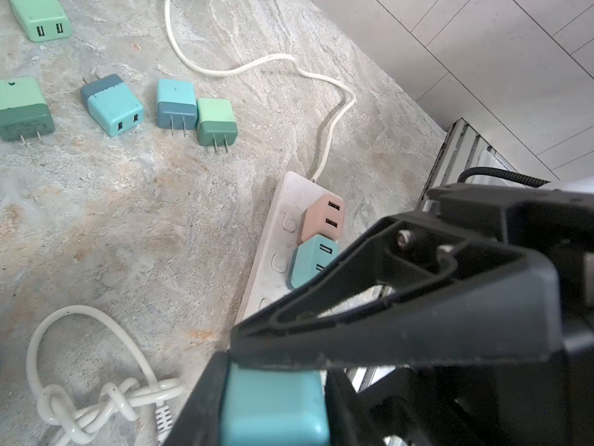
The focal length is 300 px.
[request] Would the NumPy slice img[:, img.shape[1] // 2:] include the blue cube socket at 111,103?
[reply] No
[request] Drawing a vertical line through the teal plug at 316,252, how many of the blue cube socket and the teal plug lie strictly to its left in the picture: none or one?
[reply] One
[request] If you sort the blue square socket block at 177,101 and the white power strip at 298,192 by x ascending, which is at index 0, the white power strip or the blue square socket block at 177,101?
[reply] The blue square socket block
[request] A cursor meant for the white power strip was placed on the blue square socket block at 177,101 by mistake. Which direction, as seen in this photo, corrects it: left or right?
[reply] Right
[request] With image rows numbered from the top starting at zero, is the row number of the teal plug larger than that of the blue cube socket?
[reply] Yes
